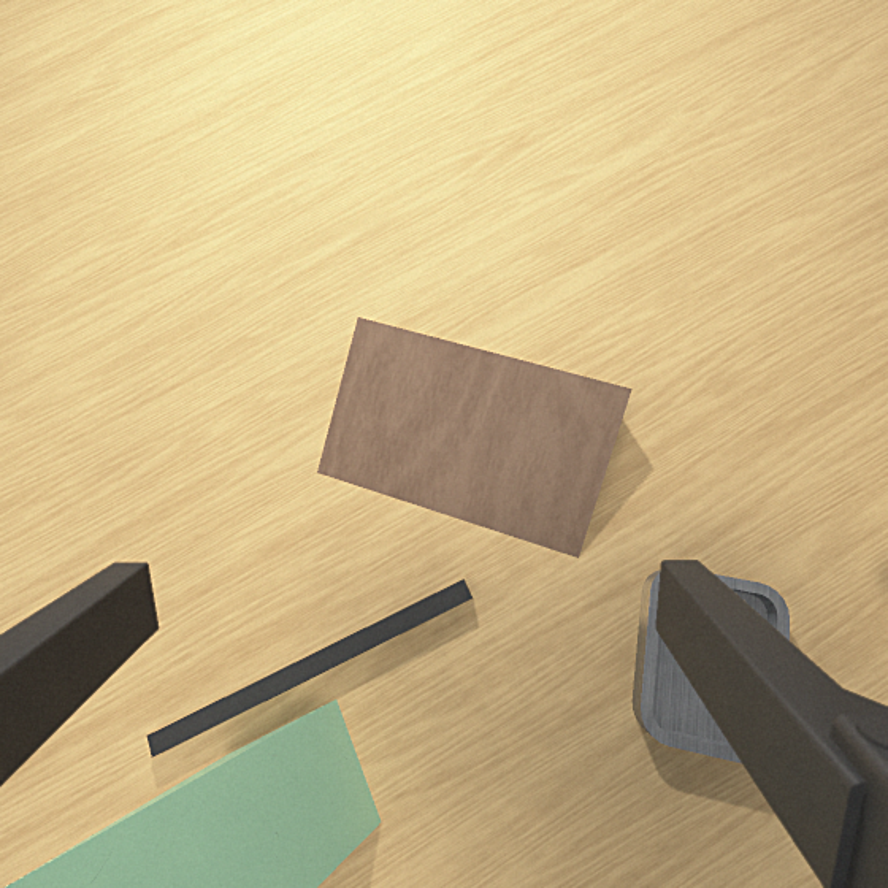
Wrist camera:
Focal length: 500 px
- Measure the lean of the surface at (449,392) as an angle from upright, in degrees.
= 70
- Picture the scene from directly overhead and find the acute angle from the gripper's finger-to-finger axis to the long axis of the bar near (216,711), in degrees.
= 25
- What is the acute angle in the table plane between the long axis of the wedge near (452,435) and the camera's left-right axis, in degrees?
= 19
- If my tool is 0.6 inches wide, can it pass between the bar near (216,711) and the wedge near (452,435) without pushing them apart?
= Yep.
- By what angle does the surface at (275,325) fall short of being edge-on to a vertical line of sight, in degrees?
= 90
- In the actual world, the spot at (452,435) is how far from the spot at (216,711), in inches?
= 6.3
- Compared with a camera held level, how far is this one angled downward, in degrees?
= 72
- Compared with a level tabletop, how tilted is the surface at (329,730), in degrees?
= 64
